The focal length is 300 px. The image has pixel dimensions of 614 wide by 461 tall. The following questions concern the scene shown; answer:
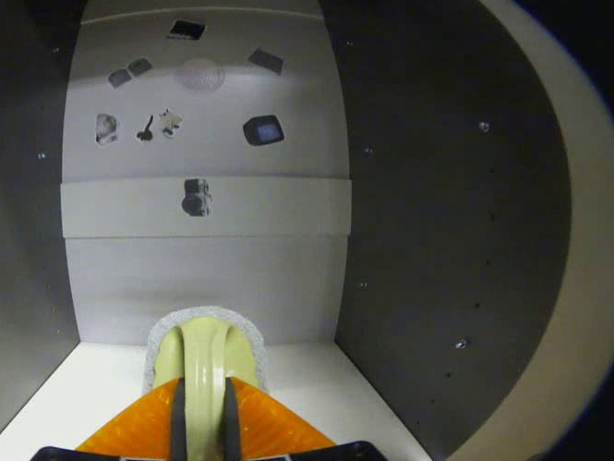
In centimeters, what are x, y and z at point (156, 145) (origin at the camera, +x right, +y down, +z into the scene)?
(-16.6, -11.7, 30.6)

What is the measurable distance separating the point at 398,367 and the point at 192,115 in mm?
378

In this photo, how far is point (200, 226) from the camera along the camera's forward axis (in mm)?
329

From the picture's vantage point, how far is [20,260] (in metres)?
0.184

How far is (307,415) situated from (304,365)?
9.7 cm

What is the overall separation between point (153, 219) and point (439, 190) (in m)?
0.294

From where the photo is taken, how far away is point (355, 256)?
36.4 centimetres

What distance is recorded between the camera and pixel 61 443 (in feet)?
0.382

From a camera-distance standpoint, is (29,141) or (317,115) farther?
(317,115)

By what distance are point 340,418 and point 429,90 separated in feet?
1.076

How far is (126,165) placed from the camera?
11.69 inches

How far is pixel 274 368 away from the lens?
0.316 metres

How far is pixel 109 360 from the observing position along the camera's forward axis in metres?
0.266

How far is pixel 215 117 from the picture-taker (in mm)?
325

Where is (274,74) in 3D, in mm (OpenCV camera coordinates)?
(-24, -228, 341)

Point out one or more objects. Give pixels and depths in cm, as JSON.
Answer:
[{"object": "back panel", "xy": [198, 276], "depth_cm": 33.5}, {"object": "cabinet floor", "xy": [88, 406], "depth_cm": 17.7}]
